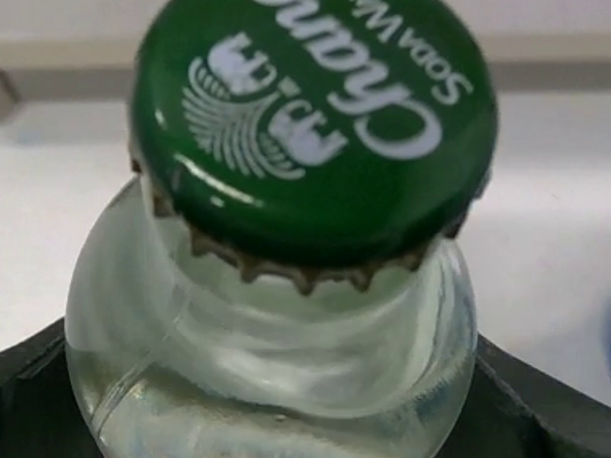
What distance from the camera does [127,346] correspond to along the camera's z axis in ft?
0.30

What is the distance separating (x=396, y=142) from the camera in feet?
0.20

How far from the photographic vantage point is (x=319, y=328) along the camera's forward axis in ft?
0.25

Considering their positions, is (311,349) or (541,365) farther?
(541,365)

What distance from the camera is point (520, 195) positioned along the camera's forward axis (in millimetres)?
293

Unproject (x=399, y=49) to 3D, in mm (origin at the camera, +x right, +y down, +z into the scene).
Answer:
(10, -19, 67)

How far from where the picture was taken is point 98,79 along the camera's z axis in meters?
0.30

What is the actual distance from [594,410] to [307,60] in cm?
6.0

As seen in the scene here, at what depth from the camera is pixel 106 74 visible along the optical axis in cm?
30.2

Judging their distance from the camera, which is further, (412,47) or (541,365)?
(541,365)

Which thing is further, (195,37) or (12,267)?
(12,267)

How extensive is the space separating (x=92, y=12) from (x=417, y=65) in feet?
0.67

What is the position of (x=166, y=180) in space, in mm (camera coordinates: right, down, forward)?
(-14, -5, 61)

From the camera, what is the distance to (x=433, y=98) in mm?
64

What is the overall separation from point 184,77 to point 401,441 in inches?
2.50

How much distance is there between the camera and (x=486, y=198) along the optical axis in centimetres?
29.1

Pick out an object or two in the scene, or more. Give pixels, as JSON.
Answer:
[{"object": "Chang soda water bottle", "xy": [309, 121]}]

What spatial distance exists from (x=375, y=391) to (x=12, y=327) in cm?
20.6
